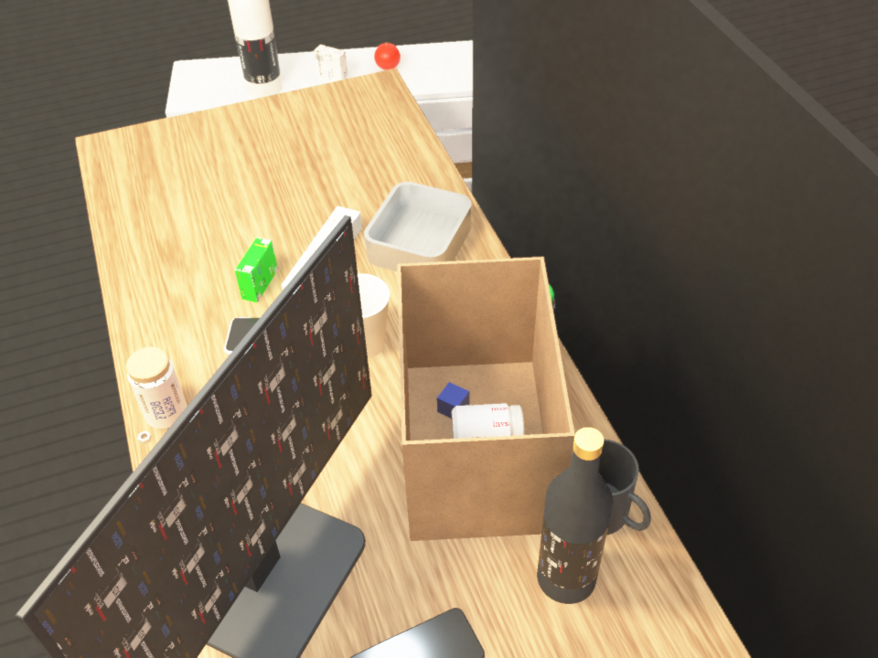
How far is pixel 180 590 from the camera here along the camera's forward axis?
99.6 cm

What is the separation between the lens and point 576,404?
4.624ft

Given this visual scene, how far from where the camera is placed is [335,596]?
1.205m

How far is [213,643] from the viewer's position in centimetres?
116.3

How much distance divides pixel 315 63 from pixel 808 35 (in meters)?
1.904

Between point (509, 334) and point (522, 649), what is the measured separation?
45.7 centimetres

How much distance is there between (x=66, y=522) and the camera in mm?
2081

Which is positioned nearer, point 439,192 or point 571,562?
point 571,562

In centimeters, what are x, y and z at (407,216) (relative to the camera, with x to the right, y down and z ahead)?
(-5.6, -20.0, 169.5)

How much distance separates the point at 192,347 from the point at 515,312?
515 mm

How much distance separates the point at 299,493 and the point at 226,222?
26.19 inches

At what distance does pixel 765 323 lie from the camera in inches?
49.16

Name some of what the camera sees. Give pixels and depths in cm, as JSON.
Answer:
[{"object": "monitor", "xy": [229, 497], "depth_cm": 103.0}, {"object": "bottle", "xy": [575, 524], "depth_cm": 106.0}]

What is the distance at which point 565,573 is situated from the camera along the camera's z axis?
114.2cm

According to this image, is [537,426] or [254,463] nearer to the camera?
[254,463]

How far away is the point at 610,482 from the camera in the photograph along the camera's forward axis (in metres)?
1.306

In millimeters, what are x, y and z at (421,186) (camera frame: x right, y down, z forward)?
(-31, -249, 1670)

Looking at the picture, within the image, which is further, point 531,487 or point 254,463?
point 531,487
